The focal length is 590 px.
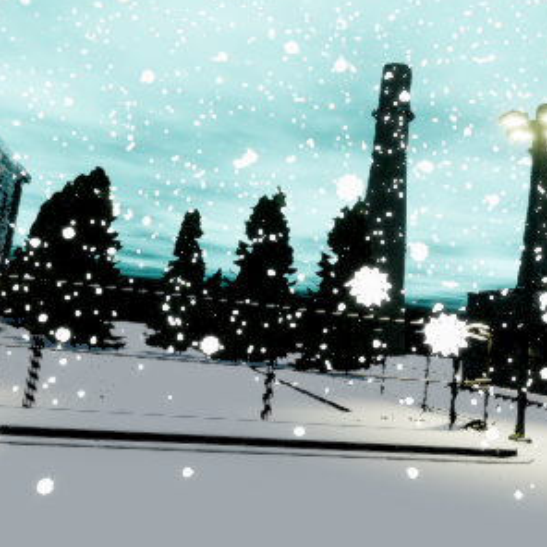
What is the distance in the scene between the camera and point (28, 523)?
7.47 m

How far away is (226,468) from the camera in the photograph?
1107 centimetres

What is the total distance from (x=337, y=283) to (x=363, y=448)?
27.6 m

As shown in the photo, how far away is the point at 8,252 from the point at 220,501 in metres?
58.7

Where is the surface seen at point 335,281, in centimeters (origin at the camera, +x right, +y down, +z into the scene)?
(450, 60, 4075)

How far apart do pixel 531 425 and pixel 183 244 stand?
30.9 m

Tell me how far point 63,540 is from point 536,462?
38.1 ft

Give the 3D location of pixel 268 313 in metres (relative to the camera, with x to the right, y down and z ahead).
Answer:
(-0.08, 3.07, 45.73)

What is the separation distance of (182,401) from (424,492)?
30.3 ft

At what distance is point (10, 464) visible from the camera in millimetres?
10194

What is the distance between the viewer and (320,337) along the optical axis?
41268 millimetres

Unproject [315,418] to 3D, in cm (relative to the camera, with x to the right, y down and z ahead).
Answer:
(128, 413, 1685)

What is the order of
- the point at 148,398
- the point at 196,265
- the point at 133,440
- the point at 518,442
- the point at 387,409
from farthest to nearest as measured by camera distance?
the point at 196,265 → the point at 387,409 → the point at 148,398 → the point at 518,442 → the point at 133,440

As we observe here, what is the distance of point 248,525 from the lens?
7937mm

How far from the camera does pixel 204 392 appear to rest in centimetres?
2240

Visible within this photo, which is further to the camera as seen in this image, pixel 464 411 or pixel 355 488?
pixel 464 411

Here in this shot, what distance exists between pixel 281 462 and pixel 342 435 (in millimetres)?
2842

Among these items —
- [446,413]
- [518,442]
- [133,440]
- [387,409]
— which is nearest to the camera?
[133,440]

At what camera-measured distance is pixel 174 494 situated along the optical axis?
9.17m

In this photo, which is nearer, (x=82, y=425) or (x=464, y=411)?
(x=82, y=425)

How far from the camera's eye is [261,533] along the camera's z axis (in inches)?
302

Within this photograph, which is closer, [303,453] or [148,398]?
[303,453]

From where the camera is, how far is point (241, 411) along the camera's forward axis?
55.9ft
